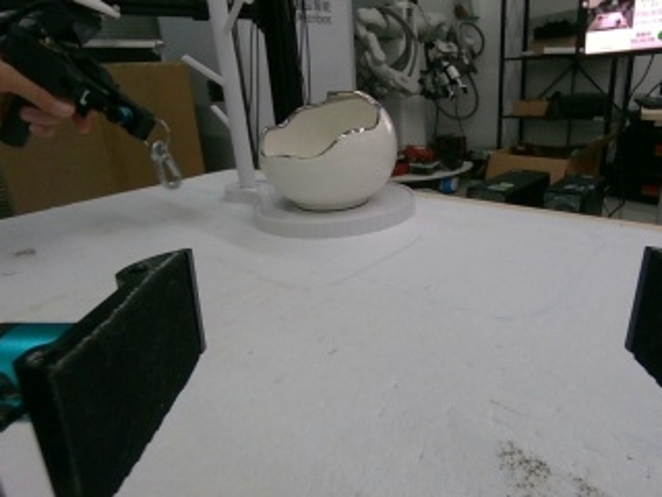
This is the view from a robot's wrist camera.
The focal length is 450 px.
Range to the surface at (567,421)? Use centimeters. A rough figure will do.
The depth of the surface at (567,421) is 17 centimeters.
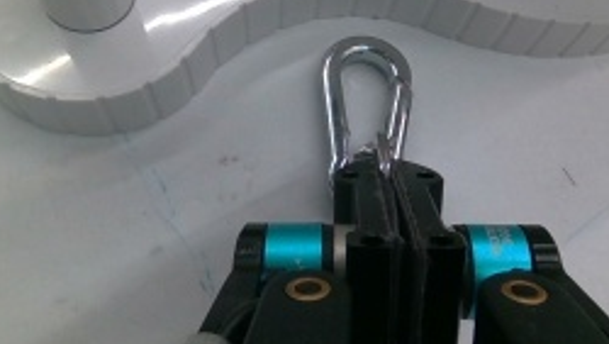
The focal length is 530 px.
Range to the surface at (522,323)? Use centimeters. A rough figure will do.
The depth of the surface at (522,323) is 6 centimeters.
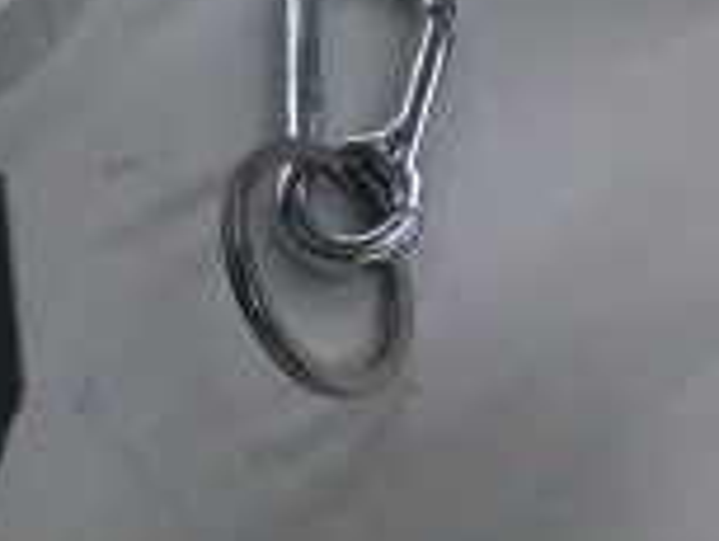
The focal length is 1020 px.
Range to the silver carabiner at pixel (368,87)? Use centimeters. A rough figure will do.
The depth of the silver carabiner at pixel (368,87) is 13 centimeters.
